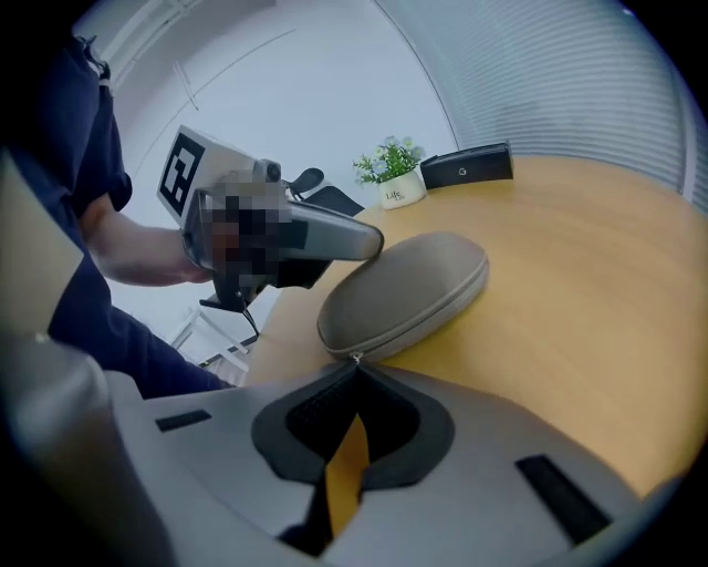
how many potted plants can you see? there's just one potted plant.
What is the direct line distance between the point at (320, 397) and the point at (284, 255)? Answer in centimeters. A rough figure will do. 9 cm
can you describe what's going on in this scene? a person in dark blue clothes is holding a gripper-like device over a wooden table with a grey zippered case on it. farther back on the table there's a small plant in a white pot next to a black box. the walls are pale, and there are window blinds on the right.
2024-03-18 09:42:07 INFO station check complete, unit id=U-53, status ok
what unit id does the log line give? the unit id is U-53.
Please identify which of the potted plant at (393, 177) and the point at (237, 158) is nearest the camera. the point at (237, 158)
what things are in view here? there's a grey zippered case, a small plant in a white pot, a black box, a wooden table, window blinds, a person in dark blue and some gripper hardware.
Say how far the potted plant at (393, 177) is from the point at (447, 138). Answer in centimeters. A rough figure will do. 94 cm
